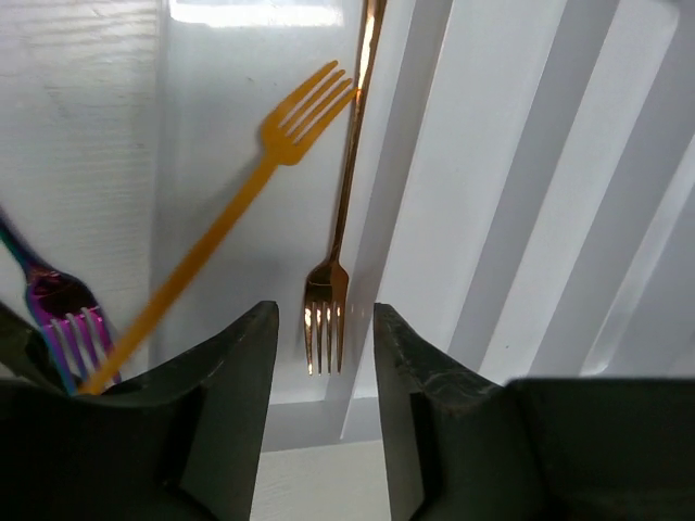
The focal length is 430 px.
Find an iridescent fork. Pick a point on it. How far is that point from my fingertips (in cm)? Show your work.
Where the fingertips would meet: at (324, 312), depth ≈ 14.9 cm
Iridescent fork: at (68, 315), depth ≈ 19.3 cm
Forward = object depth − fingertip depth = 19.3 − 14.9 = 4.4 cm
Right of the fingertips ≈ -11.8 cm
Down from the fingertips ≈ 0.6 cm
Straight-line distance = √(forward² + right² + down²) = √(4.4² + (-11.8)² + 0.6²) = 12.6 cm
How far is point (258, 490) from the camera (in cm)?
28.4
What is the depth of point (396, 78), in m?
0.20
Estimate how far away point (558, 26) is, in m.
0.21
